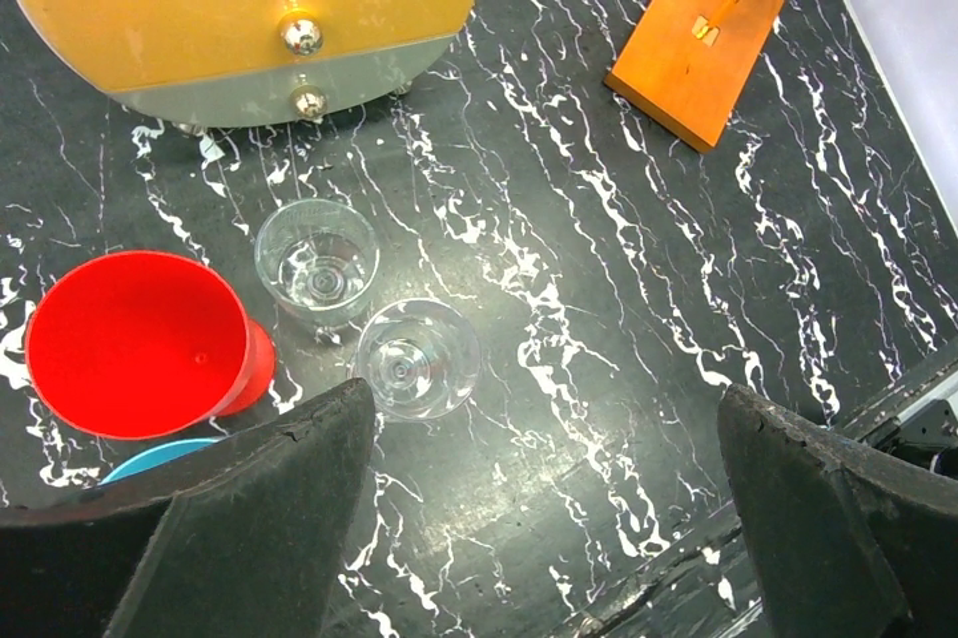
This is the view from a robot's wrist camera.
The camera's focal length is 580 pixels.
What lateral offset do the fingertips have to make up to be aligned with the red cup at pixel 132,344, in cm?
left 22.0
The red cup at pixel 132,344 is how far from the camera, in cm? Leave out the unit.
29.9
